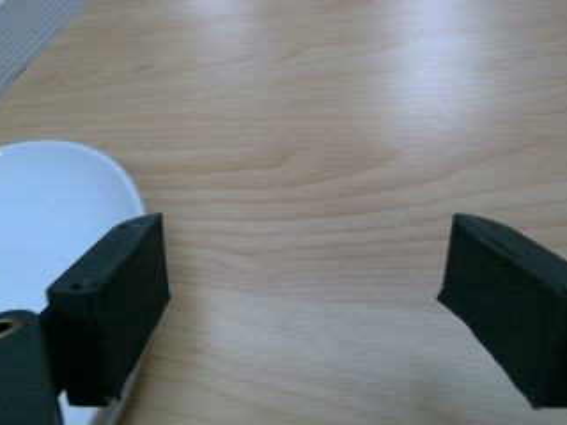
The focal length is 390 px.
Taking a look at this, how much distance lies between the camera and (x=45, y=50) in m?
0.356

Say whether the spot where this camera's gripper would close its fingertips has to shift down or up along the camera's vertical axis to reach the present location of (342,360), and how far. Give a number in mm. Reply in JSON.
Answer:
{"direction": "down", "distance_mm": 46}

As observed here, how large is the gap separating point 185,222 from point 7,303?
9.1 centimetres

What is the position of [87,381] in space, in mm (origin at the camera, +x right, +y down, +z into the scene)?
(-35, 30, 67)

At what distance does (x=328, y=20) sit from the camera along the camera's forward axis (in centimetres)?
28.1

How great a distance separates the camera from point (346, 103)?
222mm

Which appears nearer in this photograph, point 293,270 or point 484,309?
point 484,309

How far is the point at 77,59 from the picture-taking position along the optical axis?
0.332 meters

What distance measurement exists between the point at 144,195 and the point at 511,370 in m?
0.185

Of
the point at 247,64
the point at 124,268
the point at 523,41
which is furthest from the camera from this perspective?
the point at 247,64

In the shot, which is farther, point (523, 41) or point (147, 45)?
point (147, 45)

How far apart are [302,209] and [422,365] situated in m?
0.083

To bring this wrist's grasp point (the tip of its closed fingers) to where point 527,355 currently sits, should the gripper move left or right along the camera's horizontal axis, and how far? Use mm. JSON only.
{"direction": "right", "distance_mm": 38}

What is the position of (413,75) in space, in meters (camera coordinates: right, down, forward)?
(0.075, -0.080, 0.224)

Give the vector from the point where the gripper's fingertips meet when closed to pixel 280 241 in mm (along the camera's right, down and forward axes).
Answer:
(-7, 7, 61)

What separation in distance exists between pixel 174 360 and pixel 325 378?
2.33 inches

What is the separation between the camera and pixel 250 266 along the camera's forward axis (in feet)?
0.554

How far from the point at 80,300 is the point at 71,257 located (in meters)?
0.141

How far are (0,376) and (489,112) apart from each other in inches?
8.47

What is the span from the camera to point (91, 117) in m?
0.269

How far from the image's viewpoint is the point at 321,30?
0.900ft

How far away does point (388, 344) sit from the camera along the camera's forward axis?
0.138m

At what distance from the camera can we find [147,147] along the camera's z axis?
0.768ft

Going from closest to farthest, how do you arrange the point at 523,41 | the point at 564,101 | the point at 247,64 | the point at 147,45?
1. the point at 564,101
2. the point at 523,41
3. the point at 247,64
4. the point at 147,45

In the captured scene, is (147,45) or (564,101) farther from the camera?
(147,45)

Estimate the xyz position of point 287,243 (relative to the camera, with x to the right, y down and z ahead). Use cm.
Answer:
(0.2, 1.4, 17.2)

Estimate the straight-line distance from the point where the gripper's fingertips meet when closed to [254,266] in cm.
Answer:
6.2
